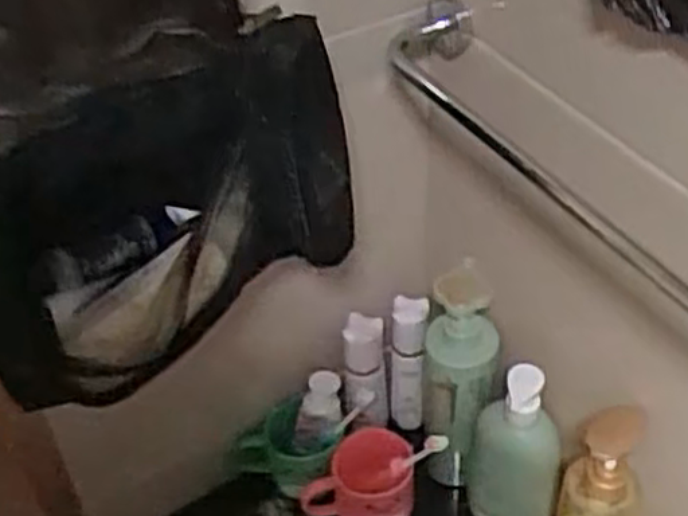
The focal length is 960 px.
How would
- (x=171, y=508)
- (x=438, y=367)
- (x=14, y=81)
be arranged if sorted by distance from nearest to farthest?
(x=14, y=81) → (x=438, y=367) → (x=171, y=508)

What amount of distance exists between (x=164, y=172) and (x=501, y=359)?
1.167 ft

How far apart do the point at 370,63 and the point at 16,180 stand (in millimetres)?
288

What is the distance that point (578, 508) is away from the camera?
74.8cm

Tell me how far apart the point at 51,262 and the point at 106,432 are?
31.7 cm

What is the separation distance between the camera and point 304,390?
3.071 ft

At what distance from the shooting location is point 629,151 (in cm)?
62.9

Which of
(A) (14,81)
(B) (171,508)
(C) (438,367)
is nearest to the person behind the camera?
(A) (14,81)

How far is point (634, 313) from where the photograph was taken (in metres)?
0.686

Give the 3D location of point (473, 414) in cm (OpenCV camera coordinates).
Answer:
(12.0, 14.2, 87.9)

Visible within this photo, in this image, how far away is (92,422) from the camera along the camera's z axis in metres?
0.927

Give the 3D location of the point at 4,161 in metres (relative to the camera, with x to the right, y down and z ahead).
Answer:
(-0.203, -0.060, 0.621)

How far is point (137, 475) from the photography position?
935mm

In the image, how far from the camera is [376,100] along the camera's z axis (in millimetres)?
811

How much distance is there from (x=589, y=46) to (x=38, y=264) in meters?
0.381

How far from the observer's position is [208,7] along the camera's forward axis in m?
0.601

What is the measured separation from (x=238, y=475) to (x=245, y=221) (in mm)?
360

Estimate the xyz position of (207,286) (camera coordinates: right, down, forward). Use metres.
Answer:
(-0.091, 0.019, 0.689)

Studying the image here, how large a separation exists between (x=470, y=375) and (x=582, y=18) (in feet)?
1.209

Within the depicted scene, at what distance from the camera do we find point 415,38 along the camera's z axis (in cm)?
74.3

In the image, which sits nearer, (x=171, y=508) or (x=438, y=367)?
(x=438, y=367)

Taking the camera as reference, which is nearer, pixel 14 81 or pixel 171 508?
pixel 14 81
